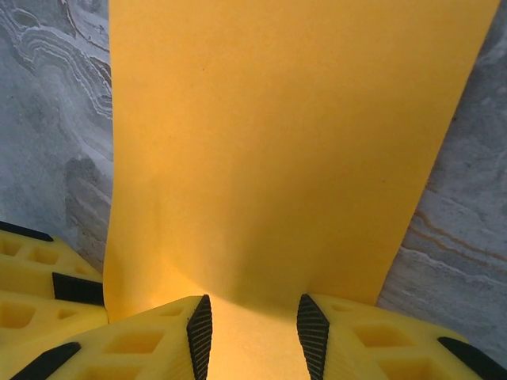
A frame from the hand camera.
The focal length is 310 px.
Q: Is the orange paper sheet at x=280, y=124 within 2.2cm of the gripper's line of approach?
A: No
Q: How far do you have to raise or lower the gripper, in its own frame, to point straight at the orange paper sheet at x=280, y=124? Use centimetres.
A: 5.3 up
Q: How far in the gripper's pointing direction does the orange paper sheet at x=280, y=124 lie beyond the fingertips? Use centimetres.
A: 1.2
